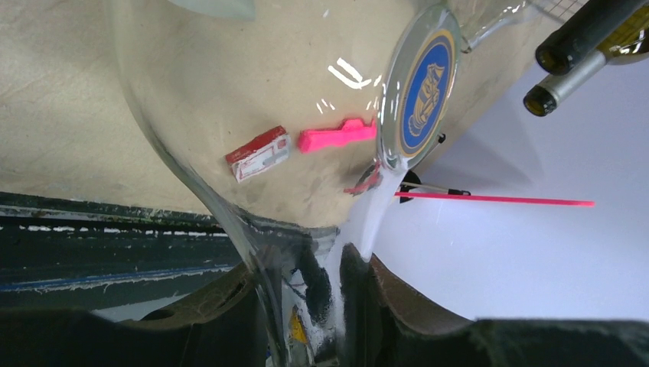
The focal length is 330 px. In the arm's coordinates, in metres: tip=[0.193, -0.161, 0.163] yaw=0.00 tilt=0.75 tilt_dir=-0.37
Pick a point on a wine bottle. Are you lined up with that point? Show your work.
Wine bottle: pixel (623, 50)
Where the gripper would land if lowered vertically: (166, 73)
Error right in the picture: about 0.342 m
Error up in the picture: about -0.058 m, ignoring height (the point only appears above the landing spot because of the viewpoint)
Picture right, in the arm's axes = (cos(yaw), sin(yaw)) = (cos(0.00), sin(0.00)) = (1.000, 0.000)
Picture up, in the arm's axes = (-sin(yaw), cos(yaw)) = (0.000, 1.000)
Move = error right * picture right + error up * picture up = 0.342 * (1.000, 0.000) + (-0.058) * (0.000, 1.000) = (0.342, -0.058) m
Target = tip + move = (0.193, -0.161) + (0.342, -0.058) = (0.535, -0.219) m
Distance to move = sqrt(0.342^2 + (-0.058)^2) = 0.347 m
Lined up (within 0.02 m)? 0.347 >= 0.02, so no
